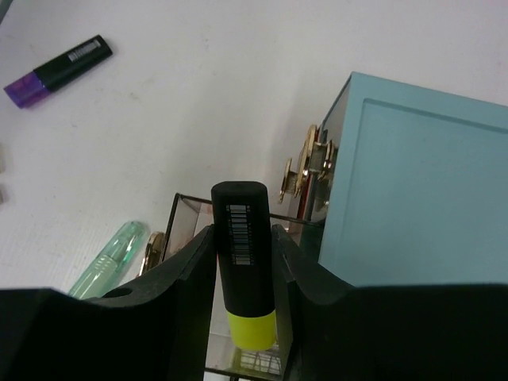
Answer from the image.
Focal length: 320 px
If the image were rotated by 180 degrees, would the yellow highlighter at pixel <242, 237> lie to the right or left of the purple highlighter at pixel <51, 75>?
left
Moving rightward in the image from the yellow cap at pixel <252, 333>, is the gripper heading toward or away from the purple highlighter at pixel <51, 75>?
away from
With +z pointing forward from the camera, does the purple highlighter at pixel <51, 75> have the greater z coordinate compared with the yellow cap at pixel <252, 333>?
yes
